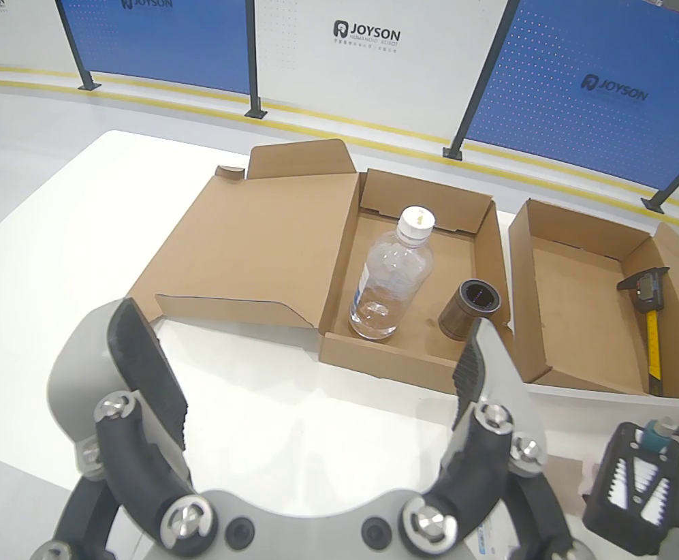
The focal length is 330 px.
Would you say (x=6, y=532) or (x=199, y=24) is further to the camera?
(x=199, y=24)

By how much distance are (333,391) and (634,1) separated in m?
2.455

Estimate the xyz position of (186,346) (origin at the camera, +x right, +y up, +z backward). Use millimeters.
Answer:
(-189, -82, -382)

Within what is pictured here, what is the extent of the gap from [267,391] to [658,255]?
0.618 m

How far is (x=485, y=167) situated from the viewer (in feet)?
7.506

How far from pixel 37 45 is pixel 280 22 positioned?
210.1 centimetres

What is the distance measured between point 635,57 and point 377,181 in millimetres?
2221

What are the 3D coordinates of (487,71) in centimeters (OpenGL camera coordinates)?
(86.1, 122.1, -200.7)

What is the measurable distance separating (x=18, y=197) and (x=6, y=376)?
6.444 ft

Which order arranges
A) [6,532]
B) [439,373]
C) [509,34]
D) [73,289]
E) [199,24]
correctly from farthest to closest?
[199,24] > [509,34] > [6,532] > [73,289] > [439,373]

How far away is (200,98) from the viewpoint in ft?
8.051

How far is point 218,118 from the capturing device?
7.698ft

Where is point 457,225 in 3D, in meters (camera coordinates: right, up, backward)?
(0.194, 0.089, -0.565)

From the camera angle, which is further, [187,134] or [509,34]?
[187,134]

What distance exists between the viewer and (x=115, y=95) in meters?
2.408

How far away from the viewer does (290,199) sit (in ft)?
1.703

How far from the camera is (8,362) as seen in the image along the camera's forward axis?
334 mm

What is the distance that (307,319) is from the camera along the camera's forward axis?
1.114 feet

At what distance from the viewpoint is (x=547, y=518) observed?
72 mm

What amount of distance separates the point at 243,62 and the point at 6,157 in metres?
1.655

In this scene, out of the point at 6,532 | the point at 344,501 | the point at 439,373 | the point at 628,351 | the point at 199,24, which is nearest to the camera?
the point at 344,501

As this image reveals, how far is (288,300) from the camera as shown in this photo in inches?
14.89

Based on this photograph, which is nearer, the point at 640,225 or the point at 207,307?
the point at 207,307
